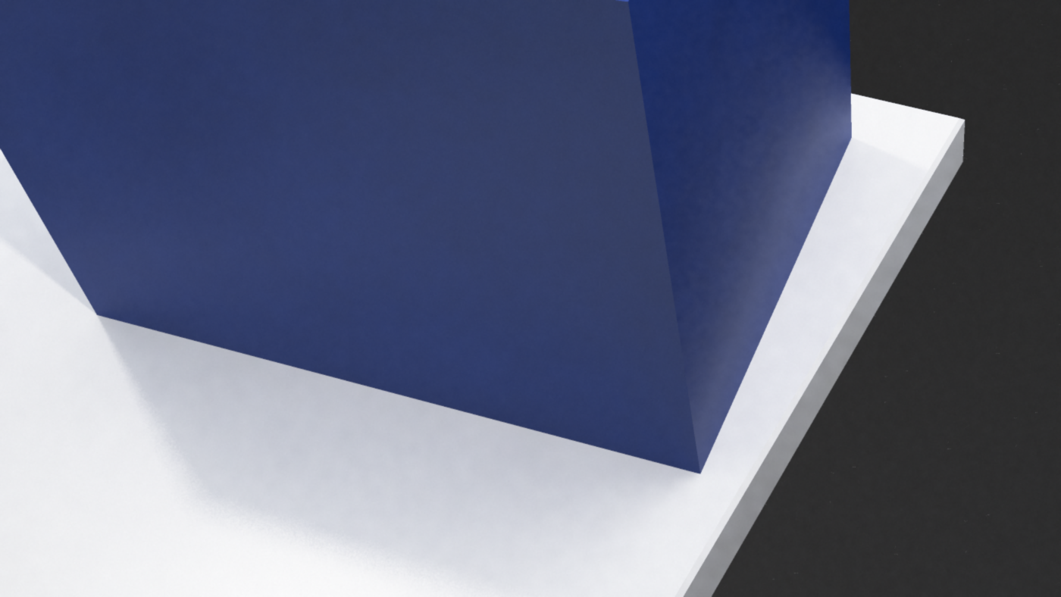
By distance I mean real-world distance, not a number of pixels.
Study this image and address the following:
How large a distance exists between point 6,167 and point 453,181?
377mm

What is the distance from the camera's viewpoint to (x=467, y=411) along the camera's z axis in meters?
0.59

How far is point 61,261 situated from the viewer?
70.7 centimetres

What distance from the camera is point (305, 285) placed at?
57.8 centimetres

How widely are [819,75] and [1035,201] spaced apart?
1351 mm

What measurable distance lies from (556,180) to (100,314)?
0.30 meters

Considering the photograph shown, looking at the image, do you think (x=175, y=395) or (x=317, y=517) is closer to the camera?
(x=317, y=517)

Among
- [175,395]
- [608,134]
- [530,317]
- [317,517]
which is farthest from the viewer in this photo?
[175,395]

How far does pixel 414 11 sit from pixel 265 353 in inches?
9.44

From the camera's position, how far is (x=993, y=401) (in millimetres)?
1643

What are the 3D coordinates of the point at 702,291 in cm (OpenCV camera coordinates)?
(6.1, -0.3, 51.1)

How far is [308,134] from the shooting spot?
1.655 ft

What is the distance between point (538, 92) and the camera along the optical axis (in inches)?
17.30

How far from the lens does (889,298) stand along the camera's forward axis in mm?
1775

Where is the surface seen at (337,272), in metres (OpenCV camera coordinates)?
(-0.075, -0.010, 0.561)

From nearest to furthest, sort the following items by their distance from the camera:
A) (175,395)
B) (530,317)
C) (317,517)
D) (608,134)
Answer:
(608,134) < (530,317) < (317,517) < (175,395)

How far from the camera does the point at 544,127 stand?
450mm

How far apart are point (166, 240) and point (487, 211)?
0.567ft

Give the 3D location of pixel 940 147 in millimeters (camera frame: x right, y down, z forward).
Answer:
(185, -68, 654)

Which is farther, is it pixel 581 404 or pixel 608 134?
pixel 581 404

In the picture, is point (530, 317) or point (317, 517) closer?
point (530, 317)

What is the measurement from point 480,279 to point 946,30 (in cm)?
173.8

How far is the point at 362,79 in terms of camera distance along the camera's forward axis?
0.47 m
